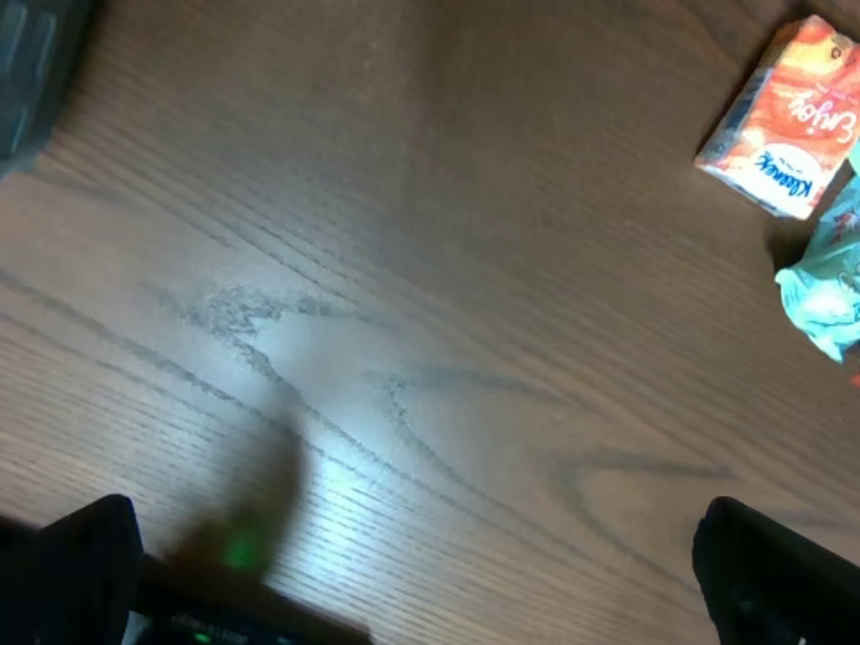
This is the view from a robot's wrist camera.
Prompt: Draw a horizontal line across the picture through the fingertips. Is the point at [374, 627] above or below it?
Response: Below

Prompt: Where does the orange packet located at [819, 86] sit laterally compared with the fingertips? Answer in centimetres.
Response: Right: 17.7 centimetres

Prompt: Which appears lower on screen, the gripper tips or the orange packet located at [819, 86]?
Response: The gripper tips

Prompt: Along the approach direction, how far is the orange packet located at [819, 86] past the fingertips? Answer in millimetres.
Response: Roughly 201 millimetres

